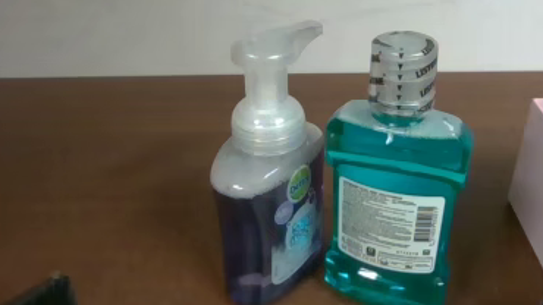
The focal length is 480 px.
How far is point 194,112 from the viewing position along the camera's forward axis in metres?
0.55

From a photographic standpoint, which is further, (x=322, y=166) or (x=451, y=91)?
(x=451, y=91)

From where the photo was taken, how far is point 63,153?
1.617 ft

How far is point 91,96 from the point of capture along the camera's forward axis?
0.61 meters

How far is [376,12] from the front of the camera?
1.907 ft

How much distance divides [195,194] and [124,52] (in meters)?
0.31

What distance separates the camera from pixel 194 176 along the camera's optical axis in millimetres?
442

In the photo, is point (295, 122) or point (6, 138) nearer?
point (295, 122)

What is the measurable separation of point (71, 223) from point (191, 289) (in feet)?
0.43

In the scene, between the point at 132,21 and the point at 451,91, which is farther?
the point at 132,21

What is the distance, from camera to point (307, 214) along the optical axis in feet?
0.97

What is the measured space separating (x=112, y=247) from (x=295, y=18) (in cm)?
36.2

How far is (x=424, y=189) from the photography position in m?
0.24

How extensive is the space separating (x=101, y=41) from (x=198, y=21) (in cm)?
13.3

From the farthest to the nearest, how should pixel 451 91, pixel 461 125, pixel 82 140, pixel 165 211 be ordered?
1. pixel 451 91
2. pixel 82 140
3. pixel 165 211
4. pixel 461 125

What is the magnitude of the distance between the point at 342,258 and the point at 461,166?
10.0 centimetres

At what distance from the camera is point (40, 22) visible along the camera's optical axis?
24.78 inches

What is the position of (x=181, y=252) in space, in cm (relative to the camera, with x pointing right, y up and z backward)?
(-6.5, -7.3, -36.0)

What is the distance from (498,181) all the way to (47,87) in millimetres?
551

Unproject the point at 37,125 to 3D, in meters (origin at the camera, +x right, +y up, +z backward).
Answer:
(-0.256, 0.031, -0.546)

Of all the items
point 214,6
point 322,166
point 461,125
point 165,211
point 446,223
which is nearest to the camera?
point 461,125

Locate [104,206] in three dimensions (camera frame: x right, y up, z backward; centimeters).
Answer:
(-13.8, -4.4, -41.5)

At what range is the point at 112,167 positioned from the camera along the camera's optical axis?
463mm
